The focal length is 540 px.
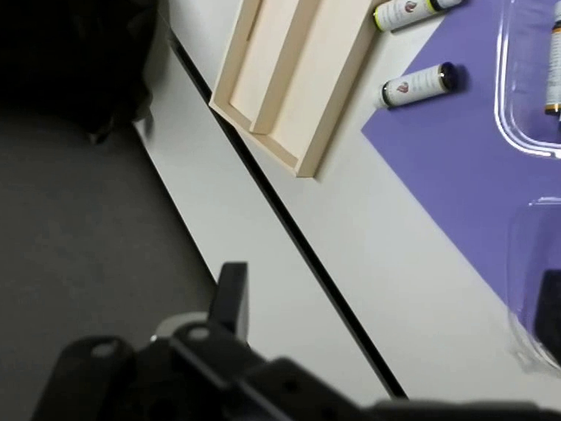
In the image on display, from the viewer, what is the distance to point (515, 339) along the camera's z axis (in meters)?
0.43

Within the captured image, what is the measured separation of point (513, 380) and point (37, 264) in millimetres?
530

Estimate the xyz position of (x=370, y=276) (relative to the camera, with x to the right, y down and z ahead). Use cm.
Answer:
(9.1, 6.7, 54.0)

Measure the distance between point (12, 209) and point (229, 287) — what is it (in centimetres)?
62.8

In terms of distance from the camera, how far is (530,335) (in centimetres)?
42.4

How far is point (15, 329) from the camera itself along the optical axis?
58.3 centimetres

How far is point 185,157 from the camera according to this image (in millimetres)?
771

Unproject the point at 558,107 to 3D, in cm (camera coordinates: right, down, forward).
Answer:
(19.5, -7.2, 37.6)

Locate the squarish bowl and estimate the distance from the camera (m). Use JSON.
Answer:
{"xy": [524, 108], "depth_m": 0.419}

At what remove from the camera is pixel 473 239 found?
0.46 metres

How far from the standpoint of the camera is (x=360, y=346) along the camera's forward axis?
1.825 ft

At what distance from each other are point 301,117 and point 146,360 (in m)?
0.50

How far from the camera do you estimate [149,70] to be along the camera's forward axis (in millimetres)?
829

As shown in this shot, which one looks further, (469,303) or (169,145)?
(169,145)

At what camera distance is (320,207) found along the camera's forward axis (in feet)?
1.92

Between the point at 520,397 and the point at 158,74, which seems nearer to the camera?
the point at 520,397

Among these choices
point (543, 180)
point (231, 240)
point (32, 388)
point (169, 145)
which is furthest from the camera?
point (169, 145)

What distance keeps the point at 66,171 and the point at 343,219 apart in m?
0.42
